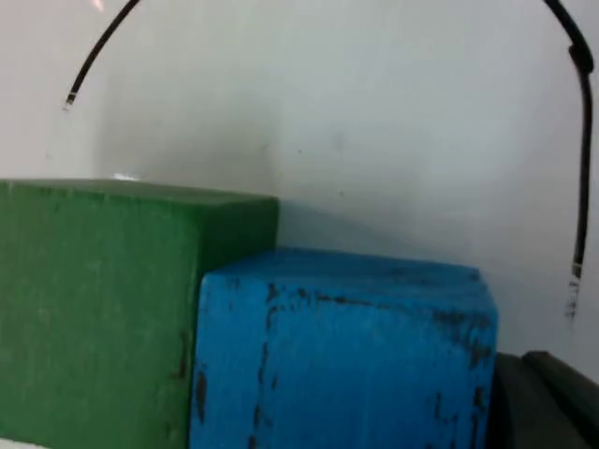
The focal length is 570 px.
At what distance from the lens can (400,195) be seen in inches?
5.41

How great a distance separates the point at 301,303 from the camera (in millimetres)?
93

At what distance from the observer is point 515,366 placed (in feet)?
0.361

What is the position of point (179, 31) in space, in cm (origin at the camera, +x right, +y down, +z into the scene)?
(-3.1, -5.4, 14.9)

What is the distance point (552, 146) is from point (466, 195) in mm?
21

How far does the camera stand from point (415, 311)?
0.290 ft

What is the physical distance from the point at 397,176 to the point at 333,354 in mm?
60

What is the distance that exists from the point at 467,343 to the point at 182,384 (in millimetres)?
48

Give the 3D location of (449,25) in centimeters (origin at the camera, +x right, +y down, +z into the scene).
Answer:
(3.5, -5.0, 13.2)

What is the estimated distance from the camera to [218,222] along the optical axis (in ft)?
0.342

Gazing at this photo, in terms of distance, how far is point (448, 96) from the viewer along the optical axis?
0.438 feet

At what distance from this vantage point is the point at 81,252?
0.102 m

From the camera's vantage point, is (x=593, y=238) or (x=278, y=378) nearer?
(x=278, y=378)

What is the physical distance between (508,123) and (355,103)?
0.036 m

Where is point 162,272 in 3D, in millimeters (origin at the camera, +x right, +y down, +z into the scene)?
(-24, 6, 99)

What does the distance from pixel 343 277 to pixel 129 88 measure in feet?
0.284

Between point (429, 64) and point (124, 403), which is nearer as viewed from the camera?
point (124, 403)

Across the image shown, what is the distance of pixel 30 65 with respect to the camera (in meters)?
0.161

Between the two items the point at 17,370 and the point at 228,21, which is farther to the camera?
the point at 228,21

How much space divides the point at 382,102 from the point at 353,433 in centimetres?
8.0

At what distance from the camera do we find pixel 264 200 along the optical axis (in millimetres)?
134
